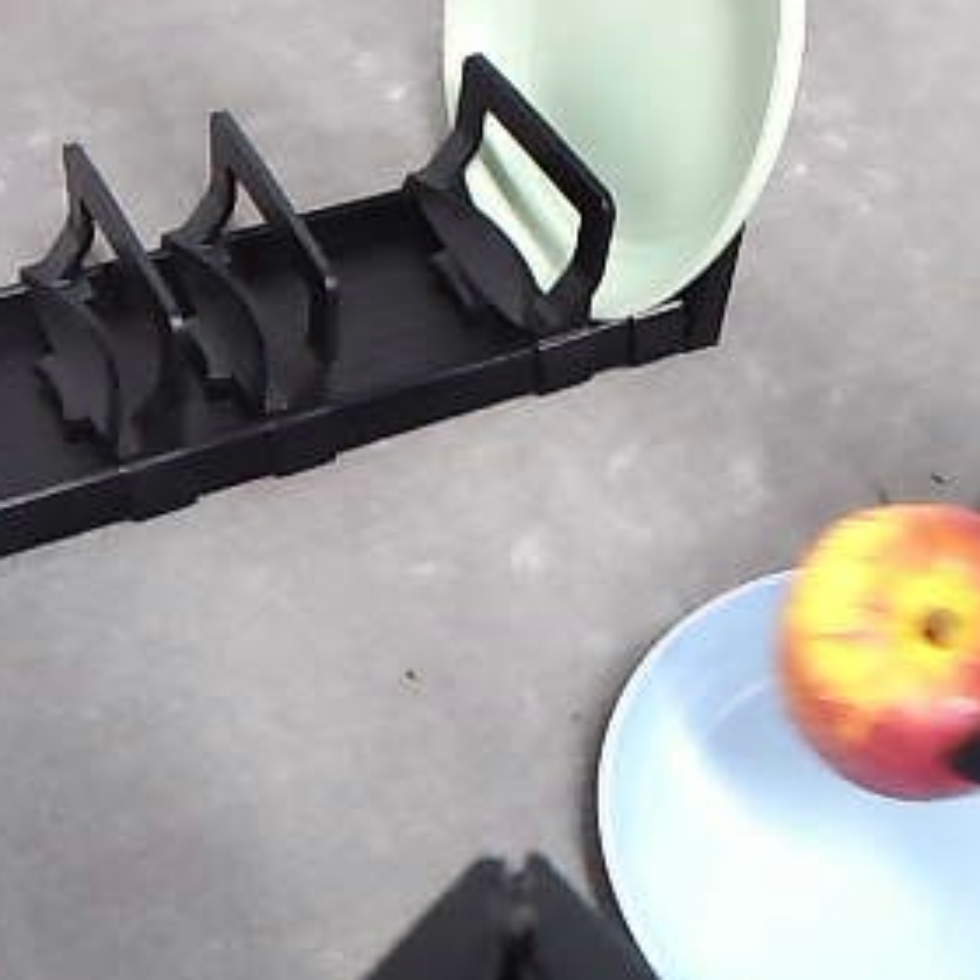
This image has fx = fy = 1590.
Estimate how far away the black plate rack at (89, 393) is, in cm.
54.5
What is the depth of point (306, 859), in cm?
46.7
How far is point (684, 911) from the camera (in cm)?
45.4
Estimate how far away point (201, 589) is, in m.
0.528
